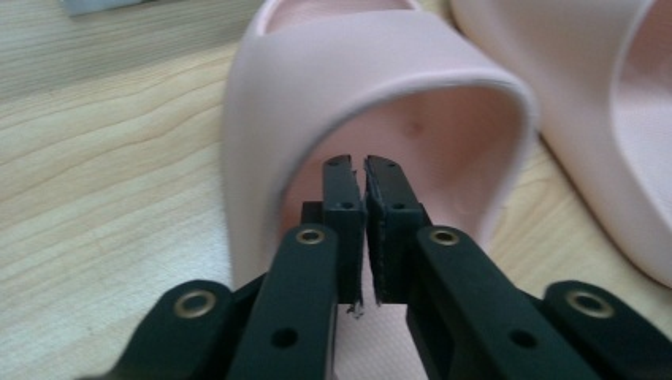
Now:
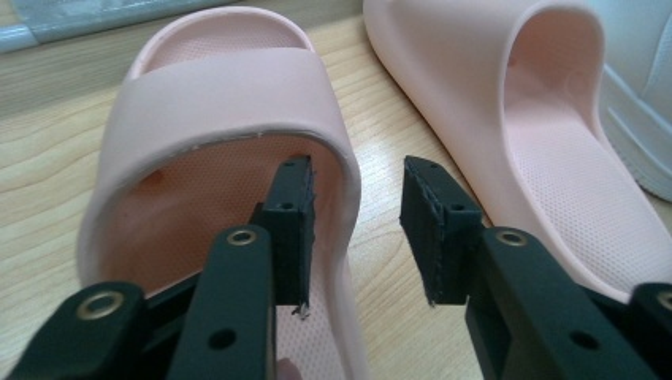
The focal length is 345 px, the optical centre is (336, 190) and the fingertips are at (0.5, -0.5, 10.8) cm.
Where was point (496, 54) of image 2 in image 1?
[618, 28]
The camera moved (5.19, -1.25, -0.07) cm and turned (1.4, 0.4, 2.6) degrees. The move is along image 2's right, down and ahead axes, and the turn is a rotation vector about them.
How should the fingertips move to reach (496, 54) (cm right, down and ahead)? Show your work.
Match in image 1: (618, 28)
Lens distortion: small
Without the rotation = (618, 28) rotated by (-1.4, -0.4, -2.6) degrees = (604, 27)
Disparity in x = 604 − 496 = 108 px
Pixels from centre = 604 − 336 = 268 px
Depth = (focal length × move right − pixels from centre × move ahead) ÷ disparity = (345 × 5.19 − 268 × (-0.07)) ÷ 108 = (1790.55 − (-18.76)) ÷ 108 = 1809.31 ÷ 108 = 16.8 cm
Right of the camera = (x − centre x) × depth ÷ focal length = (496 − 336) × 16.8 ÷ 345 = 7.8 cm
Down from the camera = (y − centre y) × depth ÷ focal length = (54 − 190) × 16.8 ÷ 345 = -6.6 cm
Offset = (right, down, depth) − fingertips = (7.8, -6.6, 16.8) − (0.5, -0.5, 10.8) = (7.3, -6.1, 6.0) cm
Is that point where the fingertips would close? no
